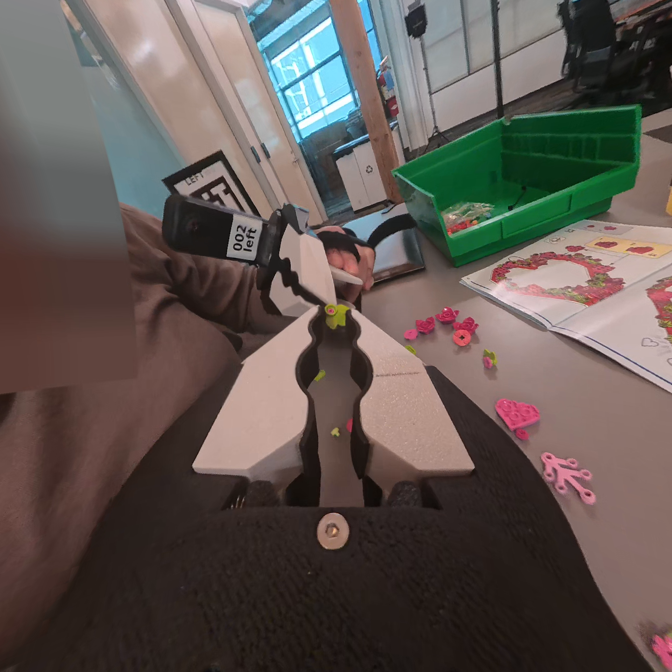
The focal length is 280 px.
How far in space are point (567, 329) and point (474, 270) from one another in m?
0.149

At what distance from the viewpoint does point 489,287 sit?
319 mm

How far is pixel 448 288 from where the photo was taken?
0.355 m

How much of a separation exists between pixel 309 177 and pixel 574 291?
4.330 metres

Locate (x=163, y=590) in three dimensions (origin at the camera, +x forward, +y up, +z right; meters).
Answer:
(0.043, -0.039, -0.027)

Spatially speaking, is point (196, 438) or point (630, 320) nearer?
point (196, 438)

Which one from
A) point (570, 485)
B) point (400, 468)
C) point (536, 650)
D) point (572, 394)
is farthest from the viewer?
point (572, 394)

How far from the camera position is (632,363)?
0.197m

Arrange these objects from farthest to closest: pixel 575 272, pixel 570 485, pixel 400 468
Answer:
pixel 575 272 → pixel 570 485 → pixel 400 468

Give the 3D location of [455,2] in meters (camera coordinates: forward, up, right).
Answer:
(4.658, 5.513, 1.969)

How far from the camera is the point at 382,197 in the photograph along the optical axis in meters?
3.762

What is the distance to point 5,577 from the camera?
0.570 feet

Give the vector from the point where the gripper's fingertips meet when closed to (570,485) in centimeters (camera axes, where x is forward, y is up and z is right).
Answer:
(0.8, -10.0, 13.5)

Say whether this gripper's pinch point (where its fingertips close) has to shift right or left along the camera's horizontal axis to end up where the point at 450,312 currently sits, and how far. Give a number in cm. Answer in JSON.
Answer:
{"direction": "right", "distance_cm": 12.5}

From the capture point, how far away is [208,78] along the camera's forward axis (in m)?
2.529

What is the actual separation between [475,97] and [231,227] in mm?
6710

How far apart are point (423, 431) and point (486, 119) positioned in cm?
649.8

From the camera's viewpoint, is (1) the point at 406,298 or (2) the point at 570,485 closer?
(2) the point at 570,485

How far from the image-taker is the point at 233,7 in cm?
297.9

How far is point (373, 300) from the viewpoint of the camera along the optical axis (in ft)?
1.334

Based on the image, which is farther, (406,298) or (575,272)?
(406,298)

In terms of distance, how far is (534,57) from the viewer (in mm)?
4348

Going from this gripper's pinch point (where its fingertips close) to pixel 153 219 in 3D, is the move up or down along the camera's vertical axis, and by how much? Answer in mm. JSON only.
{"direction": "up", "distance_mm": 139}

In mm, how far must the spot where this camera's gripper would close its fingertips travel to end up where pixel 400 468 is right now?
99

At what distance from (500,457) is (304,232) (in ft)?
0.553

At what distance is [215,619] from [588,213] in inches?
18.94

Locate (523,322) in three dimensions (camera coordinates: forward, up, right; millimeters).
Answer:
(267, 13, 178)
